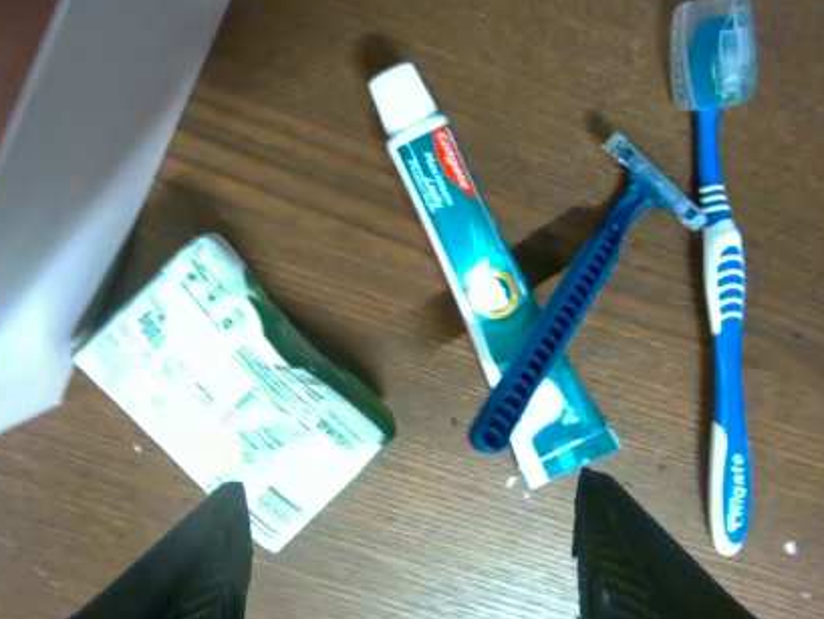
### how far sideways is the blue toothbrush at (x=712, y=27) from the tool tip
Use centimeters.
right: 10.3

### how far sideways is the blue razor at (x=649, y=190) from the tool tip
Use centimeters.
right: 8.8

### how far sideways is the toothpaste at (x=565, y=438) from the tool tip
Use centimeters.
right: 5.9

### How far must the jaws travel forward to reach the level of the blue razor at (x=649, y=190)? Use centimeters.
14.1

### How far in front of the tool tip does the toothpaste at (x=565, y=438) sit along the approach axis, ignoring sideways offset? Use centimeters.
10.7

### Along the line the hand is pointing, how far ahead of the fingertips does the blue toothbrush at (x=712, y=27) lie? Use centimeters.
15.1

